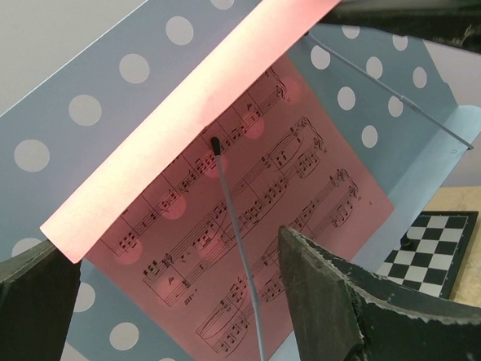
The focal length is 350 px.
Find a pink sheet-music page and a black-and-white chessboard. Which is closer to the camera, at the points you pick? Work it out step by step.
Pink sheet-music page: at (302, 185), depth ≈ 28.5 cm
Black-and-white chessboard: at (421, 266), depth ≈ 71.1 cm
Compare the depths: 28.5 < 71.1
Closer to the camera: pink sheet-music page
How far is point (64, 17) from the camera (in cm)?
62.8
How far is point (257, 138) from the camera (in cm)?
26.8
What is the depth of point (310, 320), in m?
0.107
